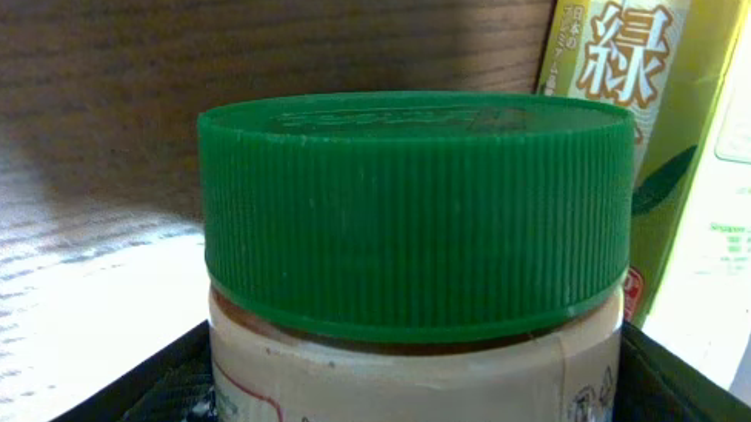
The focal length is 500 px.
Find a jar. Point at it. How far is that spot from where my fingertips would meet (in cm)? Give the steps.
Where the fingertips would meet: at (402, 345), depth ≈ 9.5 cm
Jar: at (419, 211), depth ≈ 5.7 cm
Ahead = object depth - fingertip depth = 5.7 - 9.5 = -3.8 cm
Right of the fingertips ≈ 0.2 cm
Down from the fingertips ≈ -2.9 cm
Total distance = √(ahead² + right² + down²) = √((-3.8)² + 0.2² + (-2.9)²) = 4.8 cm
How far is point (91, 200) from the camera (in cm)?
10.4
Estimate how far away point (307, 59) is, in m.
0.111
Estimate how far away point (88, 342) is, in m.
0.113
